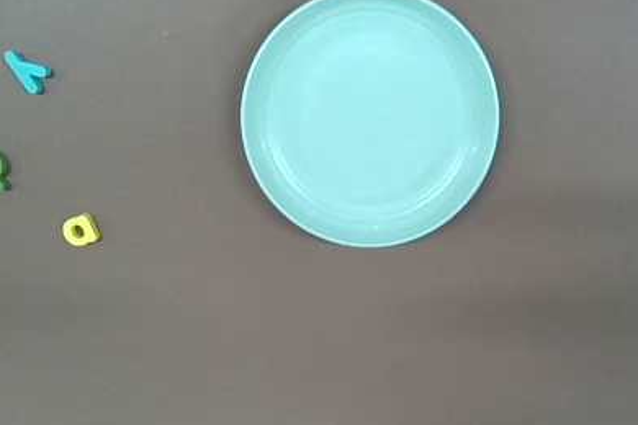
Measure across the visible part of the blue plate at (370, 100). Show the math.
True span ≈ 19.7 cm
Edges: (242, 116), (498, 116)
Apparent span = 498 − 242 = 256 px
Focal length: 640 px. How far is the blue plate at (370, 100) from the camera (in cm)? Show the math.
Distance from the camera = focal length × true span / apparent span = 640 × 19.7 / 256 = 49.2 cm
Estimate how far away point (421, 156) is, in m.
0.516
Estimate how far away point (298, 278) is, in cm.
55.2
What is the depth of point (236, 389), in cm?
58.6
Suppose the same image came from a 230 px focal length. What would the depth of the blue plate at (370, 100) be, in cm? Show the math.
Distance from the camera = focal length × true span / apparent span = 230 × 19.7 / 256 = 17.7 cm
